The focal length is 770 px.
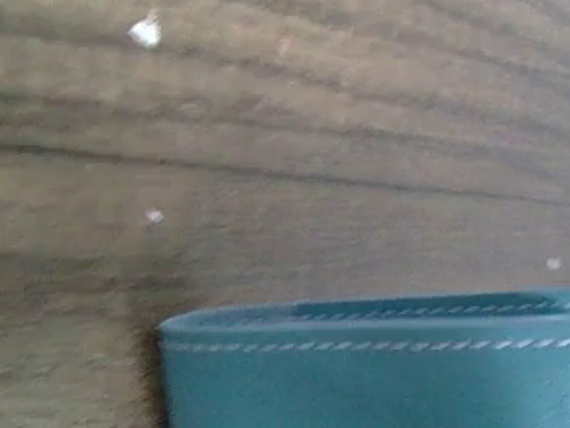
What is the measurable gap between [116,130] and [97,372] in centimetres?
3.9

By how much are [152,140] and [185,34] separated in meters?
0.020

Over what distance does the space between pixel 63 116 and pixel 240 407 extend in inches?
2.07

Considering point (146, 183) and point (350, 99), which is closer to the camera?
point (146, 183)

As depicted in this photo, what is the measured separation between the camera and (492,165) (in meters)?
0.216

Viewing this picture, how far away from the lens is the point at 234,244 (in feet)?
0.491

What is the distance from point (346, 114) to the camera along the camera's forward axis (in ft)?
0.567

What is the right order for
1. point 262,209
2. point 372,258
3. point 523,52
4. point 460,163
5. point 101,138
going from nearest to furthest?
point 101,138 < point 262,209 < point 372,258 < point 460,163 < point 523,52

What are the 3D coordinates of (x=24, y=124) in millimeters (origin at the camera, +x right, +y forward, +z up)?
(-38, 123, 13)

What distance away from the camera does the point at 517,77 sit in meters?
0.226

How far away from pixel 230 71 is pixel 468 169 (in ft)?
0.274

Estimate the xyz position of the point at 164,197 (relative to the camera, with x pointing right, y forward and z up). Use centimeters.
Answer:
(-2.0, 13.9, 0.3)

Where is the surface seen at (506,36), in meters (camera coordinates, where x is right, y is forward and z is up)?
(0.063, 0.221, 0.051)

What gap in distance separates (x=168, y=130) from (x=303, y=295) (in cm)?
4.5

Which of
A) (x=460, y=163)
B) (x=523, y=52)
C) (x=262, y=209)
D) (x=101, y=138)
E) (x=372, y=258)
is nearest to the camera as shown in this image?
(x=101, y=138)

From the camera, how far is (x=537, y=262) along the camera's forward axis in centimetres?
23.5

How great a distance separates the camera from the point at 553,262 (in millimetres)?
243

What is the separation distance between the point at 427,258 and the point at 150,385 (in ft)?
0.279

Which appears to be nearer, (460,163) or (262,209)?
(262,209)

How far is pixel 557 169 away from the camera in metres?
0.244

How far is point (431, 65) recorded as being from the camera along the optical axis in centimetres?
19.6

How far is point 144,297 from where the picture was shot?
0.136m
